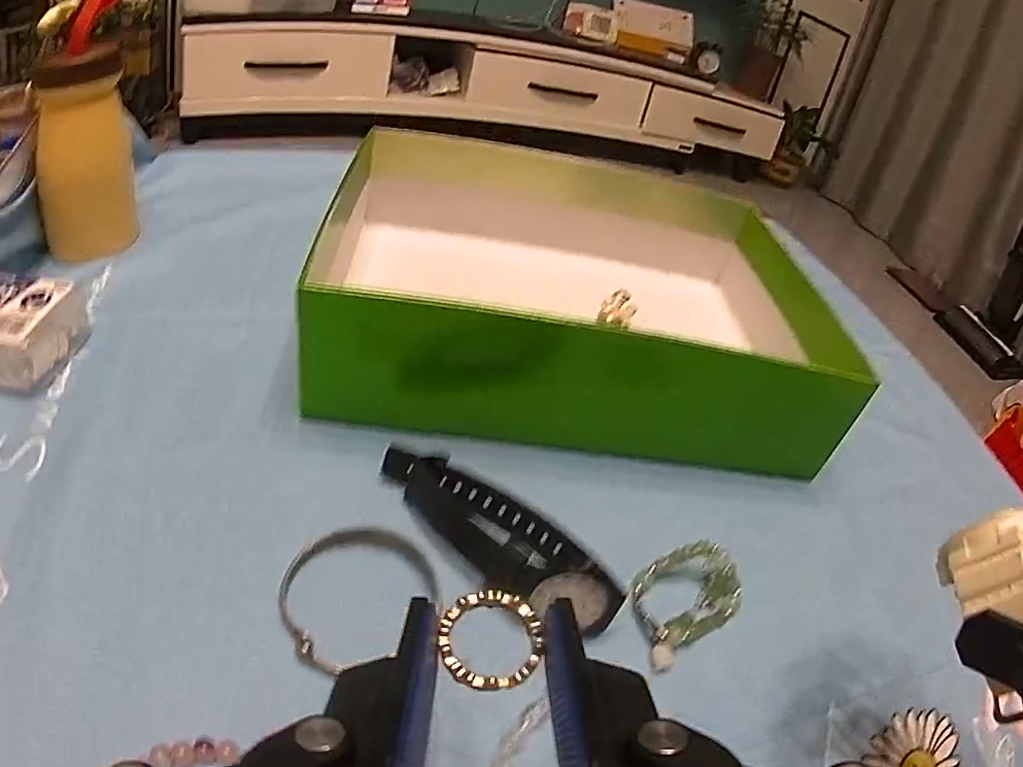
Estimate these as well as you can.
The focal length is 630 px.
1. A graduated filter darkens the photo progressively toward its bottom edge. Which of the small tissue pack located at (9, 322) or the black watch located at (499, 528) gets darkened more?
the black watch
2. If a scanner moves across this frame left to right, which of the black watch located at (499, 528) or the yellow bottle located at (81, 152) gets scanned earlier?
the yellow bottle
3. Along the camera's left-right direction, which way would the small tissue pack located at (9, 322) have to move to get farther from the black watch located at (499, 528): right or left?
left
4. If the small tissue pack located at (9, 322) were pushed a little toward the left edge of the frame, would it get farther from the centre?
yes
